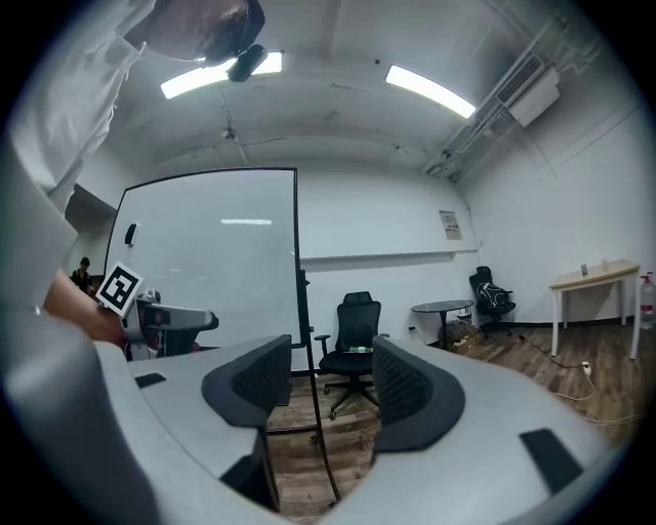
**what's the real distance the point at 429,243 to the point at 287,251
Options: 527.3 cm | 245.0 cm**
245.0 cm

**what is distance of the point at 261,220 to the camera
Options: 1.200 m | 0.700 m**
0.700 m

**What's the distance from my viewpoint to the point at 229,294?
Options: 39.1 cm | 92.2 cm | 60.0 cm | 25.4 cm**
60.0 cm

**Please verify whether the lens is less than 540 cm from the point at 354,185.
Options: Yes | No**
Yes

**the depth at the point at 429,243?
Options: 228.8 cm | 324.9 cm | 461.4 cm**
228.8 cm

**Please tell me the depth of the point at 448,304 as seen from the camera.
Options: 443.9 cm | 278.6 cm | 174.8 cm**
174.8 cm

